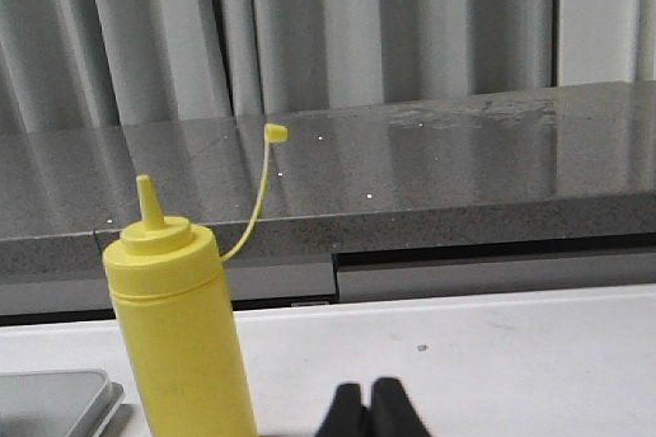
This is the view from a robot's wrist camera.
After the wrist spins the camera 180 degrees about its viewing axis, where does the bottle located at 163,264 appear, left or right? right
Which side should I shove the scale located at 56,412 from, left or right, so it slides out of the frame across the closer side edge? right
